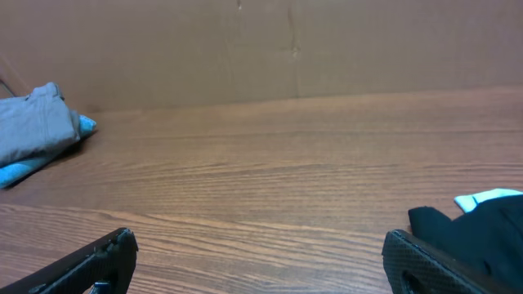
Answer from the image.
Of the cloth at (467, 201) and the black garment at (480, 238), the one the claw is nearest to is the black garment.
